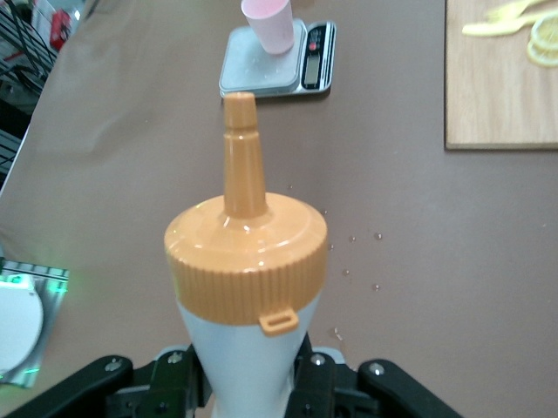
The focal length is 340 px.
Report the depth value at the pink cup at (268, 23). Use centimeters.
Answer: ~51.0cm
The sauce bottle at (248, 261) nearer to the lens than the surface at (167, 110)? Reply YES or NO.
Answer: YES
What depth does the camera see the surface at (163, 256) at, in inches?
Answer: ~22.0in
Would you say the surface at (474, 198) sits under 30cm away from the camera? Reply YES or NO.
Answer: NO
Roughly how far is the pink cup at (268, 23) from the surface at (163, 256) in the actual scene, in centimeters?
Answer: ~40.5cm
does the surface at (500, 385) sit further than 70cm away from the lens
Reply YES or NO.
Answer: NO
